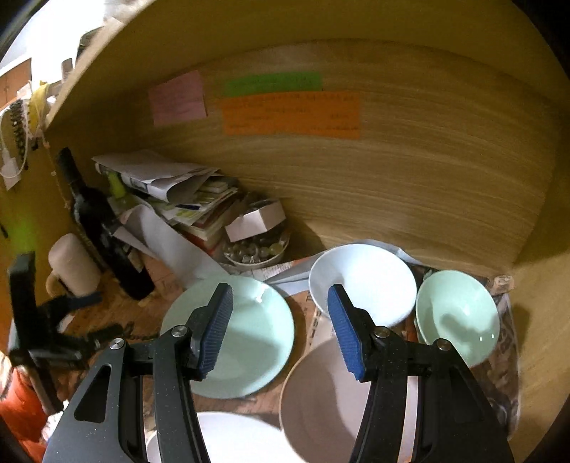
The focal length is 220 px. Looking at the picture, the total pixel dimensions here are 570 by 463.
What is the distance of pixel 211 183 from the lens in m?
0.35

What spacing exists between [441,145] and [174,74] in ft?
1.36

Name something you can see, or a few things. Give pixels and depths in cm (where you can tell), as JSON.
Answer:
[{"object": "printed paper cover", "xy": [497, 374]}, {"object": "dark bottle", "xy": [107, 232], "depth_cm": 25.9}, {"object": "wooden bench", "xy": [118, 306], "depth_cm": 32.7}, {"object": "mint plate", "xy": [246, 342], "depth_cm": 26.2}]

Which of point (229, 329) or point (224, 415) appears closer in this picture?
point (224, 415)

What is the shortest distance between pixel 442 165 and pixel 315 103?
0.18m

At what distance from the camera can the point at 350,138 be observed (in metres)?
0.25

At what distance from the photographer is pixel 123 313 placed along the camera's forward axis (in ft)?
1.00

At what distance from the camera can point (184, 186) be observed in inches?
12.44

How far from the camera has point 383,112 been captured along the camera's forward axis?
208 mm

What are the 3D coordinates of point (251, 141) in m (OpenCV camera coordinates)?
(-0.042, -0.144, 0.311)

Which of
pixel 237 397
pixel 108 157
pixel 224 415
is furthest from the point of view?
pixel 108 157

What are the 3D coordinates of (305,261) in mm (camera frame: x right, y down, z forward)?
(37, 37, 311)

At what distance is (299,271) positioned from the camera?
31.9 centimetres

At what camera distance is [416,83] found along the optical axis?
165mm

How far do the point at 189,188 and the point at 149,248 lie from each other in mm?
116

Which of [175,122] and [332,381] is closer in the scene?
[332,381]

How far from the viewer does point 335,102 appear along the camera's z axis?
0.23 metres

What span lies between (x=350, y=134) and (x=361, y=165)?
0.04 metres
